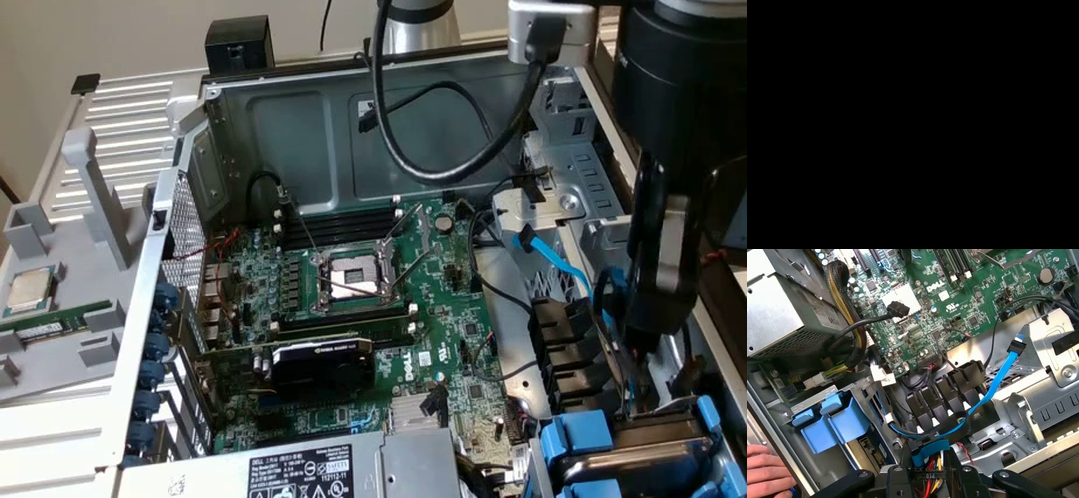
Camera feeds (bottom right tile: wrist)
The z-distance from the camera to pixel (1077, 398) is 9.4 inches.
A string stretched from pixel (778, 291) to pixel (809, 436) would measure 4.8 inches.
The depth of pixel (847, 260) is 10.9 inches.
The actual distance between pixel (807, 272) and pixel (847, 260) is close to 2.6 inches.
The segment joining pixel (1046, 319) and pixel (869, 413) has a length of 8.5 inches.
